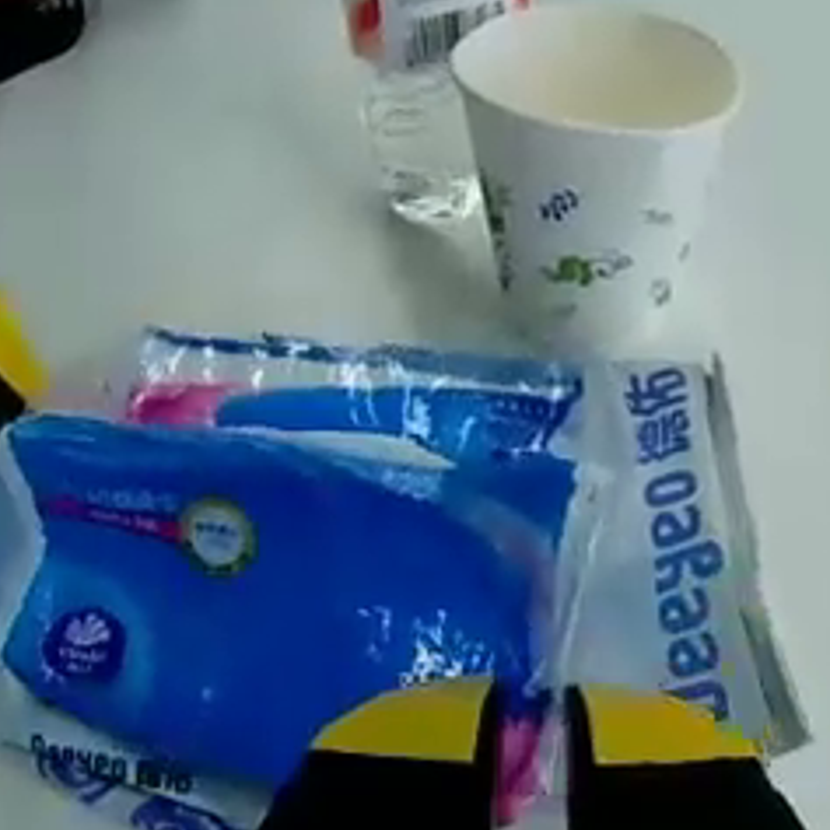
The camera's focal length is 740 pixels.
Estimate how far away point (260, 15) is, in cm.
40.8
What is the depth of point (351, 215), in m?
0.261
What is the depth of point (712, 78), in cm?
16.7
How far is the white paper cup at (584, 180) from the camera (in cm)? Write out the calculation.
Physical span ≈ 5.4 cm
Opposite edges: (481, 180), (709, 180)
Apparent span = 709 − 481 = 228 px
Depth = focal length × physical span ÷ apparent span = 740 × 5.4 ÷ 228 = 17.5 cm
